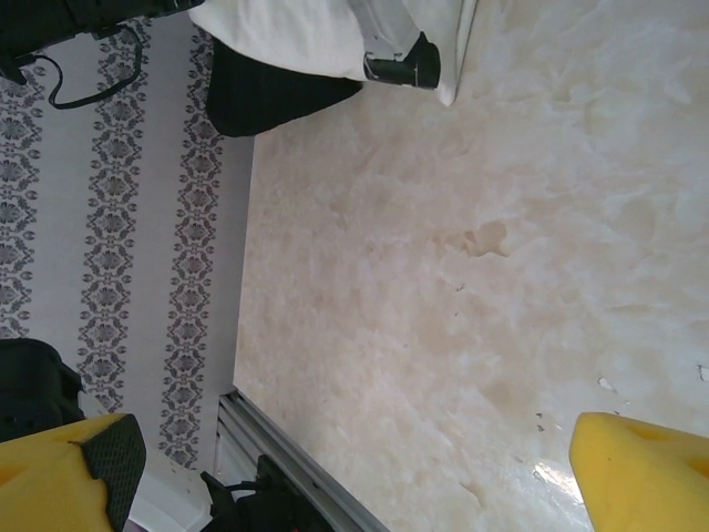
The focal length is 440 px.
Which object lies further away from the lens, pixel (163, 24) or pixel (28, 368)?
Answer:
pixel (163, 24)
closer one? pixel (236, 346) / pixel (378, 166)
Answer:
pixel (378, 166)
How much distance separates the camera from pixel (586, 120)?
Answer:
0.272 m
How far is pixel (546, 67) from me, looking through this camera?
Answer:
0.297 m
Camera distance of pixel (578, 298)?
Answer:
0.270 m
Any idea how far pixel (28, 368) is from pixel (586, 120)?
Answer:
0.449 m
need distance pixel (236, 346) to pixel (546, 67)
Answer:
0.640 m
